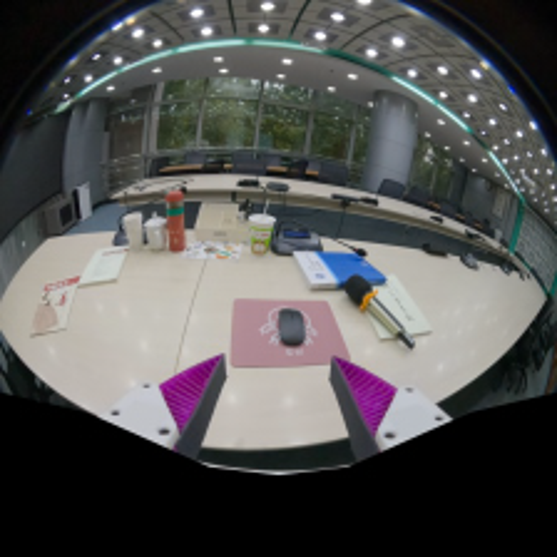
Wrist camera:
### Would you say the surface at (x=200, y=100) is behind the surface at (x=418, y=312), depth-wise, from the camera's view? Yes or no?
Yes.

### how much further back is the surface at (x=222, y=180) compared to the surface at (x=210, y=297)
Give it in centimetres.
Approx. 149.4cm.

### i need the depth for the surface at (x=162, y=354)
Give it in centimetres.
Approx. 38.9cm.

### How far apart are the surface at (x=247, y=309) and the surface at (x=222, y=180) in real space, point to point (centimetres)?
Approx. 193.8cm.

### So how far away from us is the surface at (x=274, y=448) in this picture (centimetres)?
Approx. 27.1cm.

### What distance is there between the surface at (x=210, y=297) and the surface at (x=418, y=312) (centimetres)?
Approx. 63.6cm.

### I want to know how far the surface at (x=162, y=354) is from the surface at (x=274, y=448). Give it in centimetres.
Approx. 28.9cm.

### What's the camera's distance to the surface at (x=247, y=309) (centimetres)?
Approx. 54.3cm.

